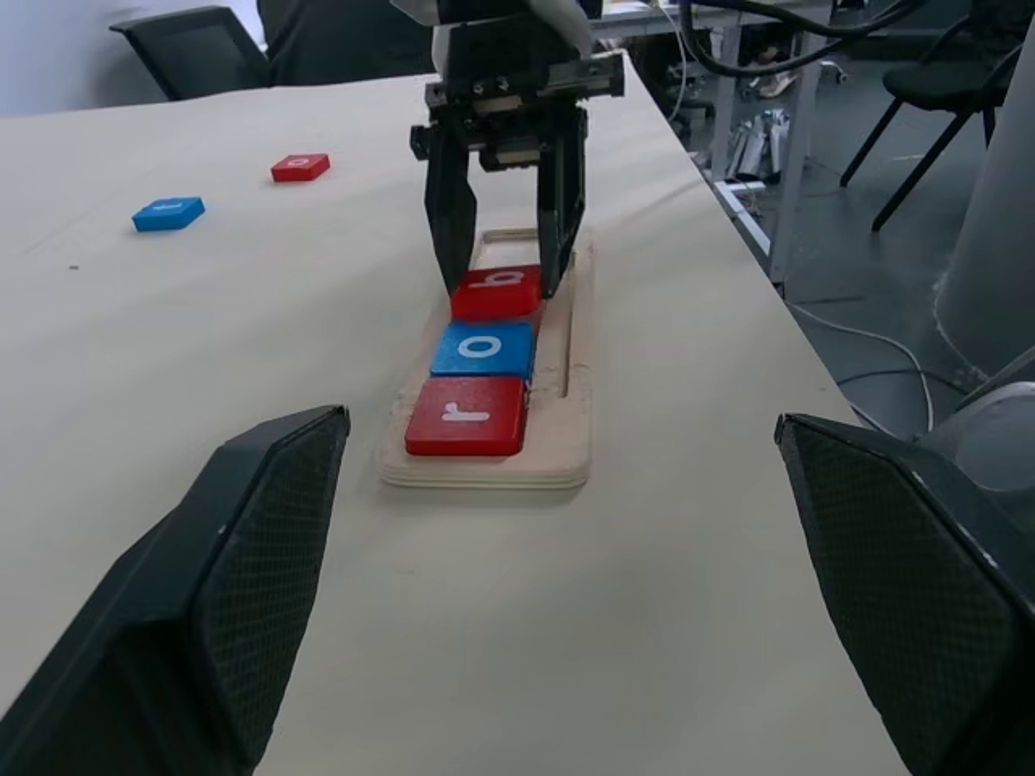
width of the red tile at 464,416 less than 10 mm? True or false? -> False
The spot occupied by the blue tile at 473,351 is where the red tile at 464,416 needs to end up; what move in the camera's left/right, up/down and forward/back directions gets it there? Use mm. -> 0 mm to the right; 20 mm up; 27 mm forward
